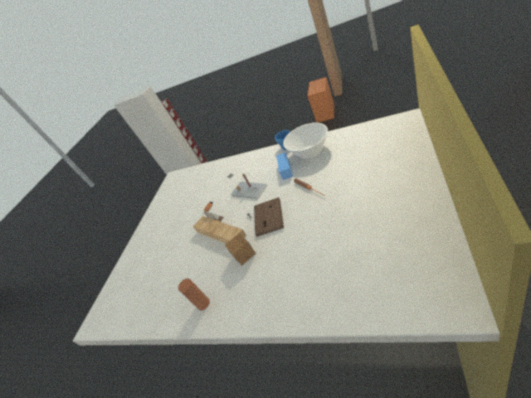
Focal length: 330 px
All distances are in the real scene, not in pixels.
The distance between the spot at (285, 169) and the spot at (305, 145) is 16.1 cm.
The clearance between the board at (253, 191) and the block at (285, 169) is 5.4 cm.
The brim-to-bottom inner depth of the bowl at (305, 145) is 6.1 cm.
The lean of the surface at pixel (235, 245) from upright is 89°.
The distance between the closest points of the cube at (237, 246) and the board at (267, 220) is 3.4 cm.
